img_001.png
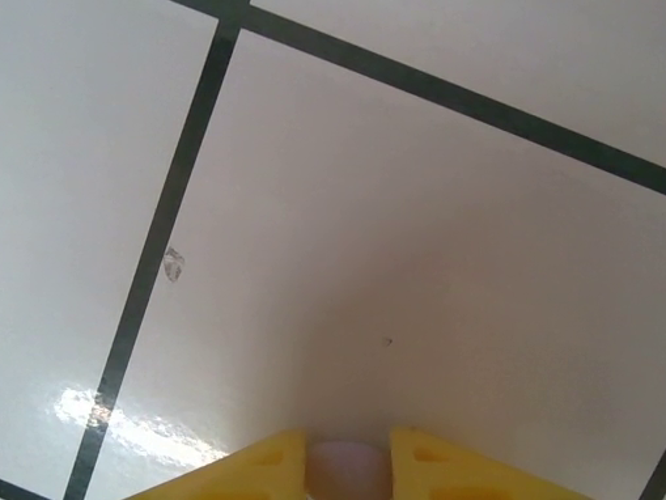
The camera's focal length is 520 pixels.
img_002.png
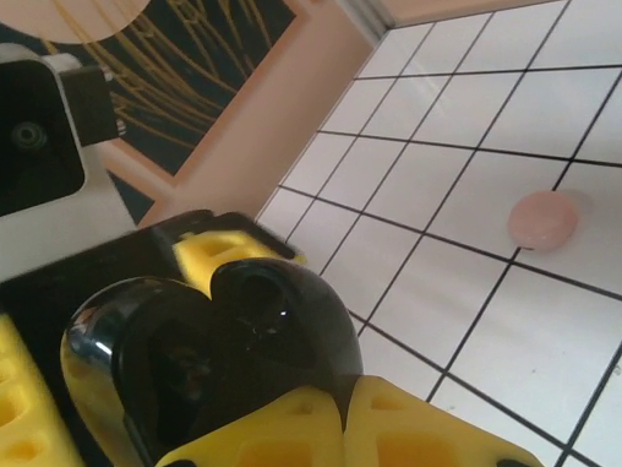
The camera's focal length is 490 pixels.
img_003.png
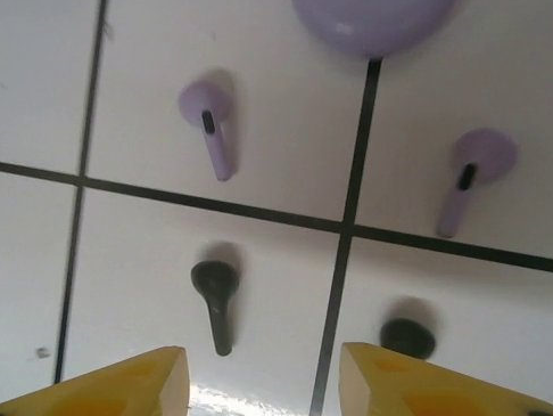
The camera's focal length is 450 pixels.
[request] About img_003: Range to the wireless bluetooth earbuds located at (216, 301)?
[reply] roughly 148 millimetres
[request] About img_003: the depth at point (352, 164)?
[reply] roughly 145 millimetres
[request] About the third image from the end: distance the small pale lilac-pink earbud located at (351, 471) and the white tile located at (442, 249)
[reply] roughly 42 millimetres
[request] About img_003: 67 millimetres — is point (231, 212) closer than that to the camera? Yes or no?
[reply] no
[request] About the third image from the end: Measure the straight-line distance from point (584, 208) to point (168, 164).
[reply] roughly 71 millimetres
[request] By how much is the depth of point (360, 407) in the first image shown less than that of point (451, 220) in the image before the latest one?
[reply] 348 millimetres
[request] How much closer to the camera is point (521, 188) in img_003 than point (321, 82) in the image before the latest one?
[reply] 646 millimetres
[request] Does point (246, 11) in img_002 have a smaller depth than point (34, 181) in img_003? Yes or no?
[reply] no
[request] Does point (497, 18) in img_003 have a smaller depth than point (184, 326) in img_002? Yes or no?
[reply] no
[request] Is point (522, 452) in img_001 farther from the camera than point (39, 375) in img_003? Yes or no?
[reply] no
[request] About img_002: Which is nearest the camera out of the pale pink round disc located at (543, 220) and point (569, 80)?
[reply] the pale pink round disc located at (543, 220)
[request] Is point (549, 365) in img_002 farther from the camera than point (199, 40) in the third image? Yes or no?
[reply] yes
